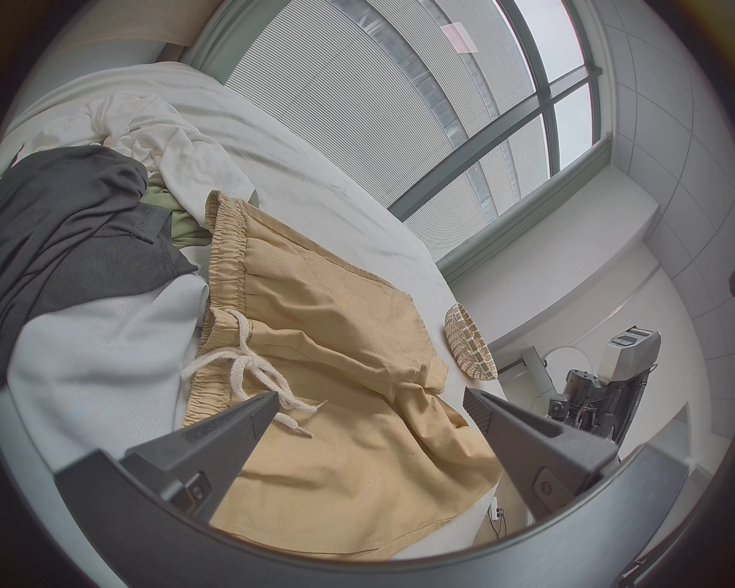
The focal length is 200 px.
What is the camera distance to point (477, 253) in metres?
1.757

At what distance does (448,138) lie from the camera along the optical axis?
107.8 centimetres

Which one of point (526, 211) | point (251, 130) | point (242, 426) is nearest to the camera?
point (242, 426)

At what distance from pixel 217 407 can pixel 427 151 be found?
155.6 centimetres

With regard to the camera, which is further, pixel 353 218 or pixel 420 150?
pixel 420 150

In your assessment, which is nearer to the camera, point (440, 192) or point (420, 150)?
point (420, 150)

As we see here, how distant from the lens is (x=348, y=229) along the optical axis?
48.4 centimetres

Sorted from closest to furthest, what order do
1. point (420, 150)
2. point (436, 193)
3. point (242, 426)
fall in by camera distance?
point (242, 426)
point (420, 150)
point (436, 193)

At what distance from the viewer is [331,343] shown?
167 mm

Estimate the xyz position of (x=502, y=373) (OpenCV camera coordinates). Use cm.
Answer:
(158.9, 92.7, 194.5)

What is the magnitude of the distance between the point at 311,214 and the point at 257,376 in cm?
34.4

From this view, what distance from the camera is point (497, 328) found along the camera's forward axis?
1.701 meters

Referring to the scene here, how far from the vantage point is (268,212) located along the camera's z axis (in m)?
0.286

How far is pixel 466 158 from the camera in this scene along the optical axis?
110.3 centimetres

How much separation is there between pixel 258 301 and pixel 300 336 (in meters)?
0.044

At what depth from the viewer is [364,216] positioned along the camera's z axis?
67.0 cm

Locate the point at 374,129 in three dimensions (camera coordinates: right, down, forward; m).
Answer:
(0.048, -0.961, 0.951)

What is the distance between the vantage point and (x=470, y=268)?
1900 mm

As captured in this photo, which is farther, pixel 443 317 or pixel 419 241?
pixel 419 241

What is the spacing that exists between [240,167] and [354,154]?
3.251 ft

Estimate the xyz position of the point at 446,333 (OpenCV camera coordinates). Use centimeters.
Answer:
(24.0, 11.9, 56.3)

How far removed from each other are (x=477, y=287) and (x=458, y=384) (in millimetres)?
1743

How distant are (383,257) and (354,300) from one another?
278mm
